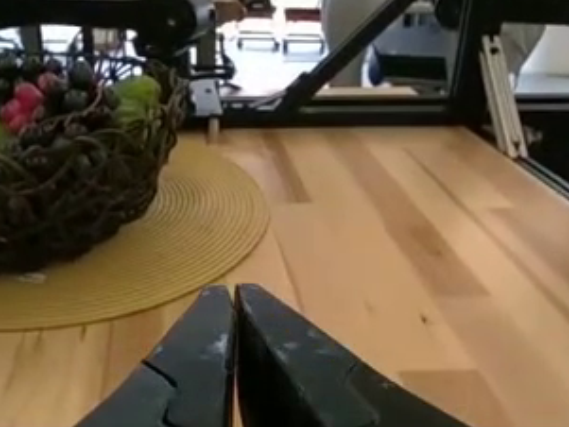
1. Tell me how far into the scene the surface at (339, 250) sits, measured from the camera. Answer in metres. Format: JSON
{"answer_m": 0.48}
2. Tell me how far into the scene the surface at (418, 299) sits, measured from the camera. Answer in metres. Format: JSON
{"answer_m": 0.43}
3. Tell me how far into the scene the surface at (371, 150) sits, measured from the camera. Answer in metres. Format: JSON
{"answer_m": 0.69}
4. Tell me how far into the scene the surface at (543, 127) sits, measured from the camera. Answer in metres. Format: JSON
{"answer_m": 0.84}
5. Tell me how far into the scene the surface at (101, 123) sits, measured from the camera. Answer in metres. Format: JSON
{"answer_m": 0.41}
